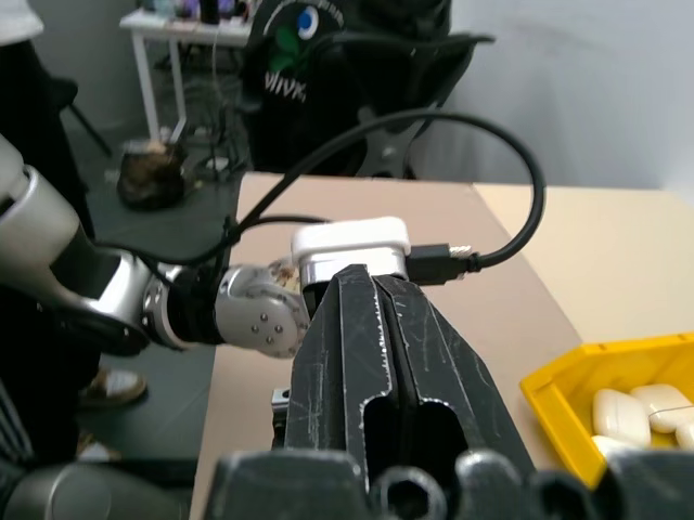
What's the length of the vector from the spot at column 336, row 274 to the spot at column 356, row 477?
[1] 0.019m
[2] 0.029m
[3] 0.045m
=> 3
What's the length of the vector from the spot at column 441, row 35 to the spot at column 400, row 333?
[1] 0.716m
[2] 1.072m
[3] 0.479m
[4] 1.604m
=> 2
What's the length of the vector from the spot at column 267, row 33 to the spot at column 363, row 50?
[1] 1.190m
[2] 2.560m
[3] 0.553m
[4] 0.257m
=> 4
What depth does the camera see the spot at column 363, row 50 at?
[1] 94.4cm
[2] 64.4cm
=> 1
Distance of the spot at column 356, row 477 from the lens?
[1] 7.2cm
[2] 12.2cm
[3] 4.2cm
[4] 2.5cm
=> 3
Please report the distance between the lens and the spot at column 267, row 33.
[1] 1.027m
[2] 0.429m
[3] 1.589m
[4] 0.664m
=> 1
